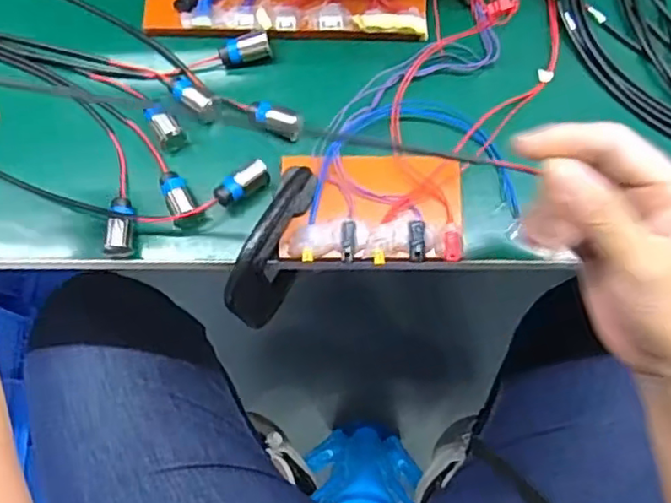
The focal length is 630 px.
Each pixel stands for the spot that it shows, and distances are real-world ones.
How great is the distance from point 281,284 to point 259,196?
0.096 meters

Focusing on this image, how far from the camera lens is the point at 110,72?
452 millimetres

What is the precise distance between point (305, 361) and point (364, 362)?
0.104 meters

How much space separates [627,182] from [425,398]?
2.798ft

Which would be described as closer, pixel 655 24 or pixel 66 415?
pixel 655 24

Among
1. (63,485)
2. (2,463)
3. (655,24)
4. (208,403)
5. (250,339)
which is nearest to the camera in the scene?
(2,463)

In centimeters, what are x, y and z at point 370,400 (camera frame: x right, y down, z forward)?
(6.1, 26.1, 110.7)

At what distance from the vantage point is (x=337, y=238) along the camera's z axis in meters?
0.399

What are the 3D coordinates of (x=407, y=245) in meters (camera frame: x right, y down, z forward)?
(0.045, -0.004, 0.397)

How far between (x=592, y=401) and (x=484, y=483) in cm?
12.0

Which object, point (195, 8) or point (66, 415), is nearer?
point (195, 8)

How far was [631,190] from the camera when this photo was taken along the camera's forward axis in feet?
0.954

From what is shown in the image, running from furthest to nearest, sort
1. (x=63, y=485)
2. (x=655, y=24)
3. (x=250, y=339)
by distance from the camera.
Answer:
(x=250, y=339) → (x=63, y=485) → (x=655, y=24)

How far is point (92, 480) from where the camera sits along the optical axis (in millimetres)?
522

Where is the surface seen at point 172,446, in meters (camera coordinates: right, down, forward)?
(-0.139, 0.166, 0.540)

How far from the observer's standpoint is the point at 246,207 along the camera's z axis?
43.3 centimetres

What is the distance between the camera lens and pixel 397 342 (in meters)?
1.096

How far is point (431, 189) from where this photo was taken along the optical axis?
405 mm

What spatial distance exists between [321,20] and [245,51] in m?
0.058

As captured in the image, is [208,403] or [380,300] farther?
[380,300]

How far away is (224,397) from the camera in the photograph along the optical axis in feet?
2.015

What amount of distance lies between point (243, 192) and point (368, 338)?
2.400ft

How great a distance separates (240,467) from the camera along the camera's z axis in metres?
0.564
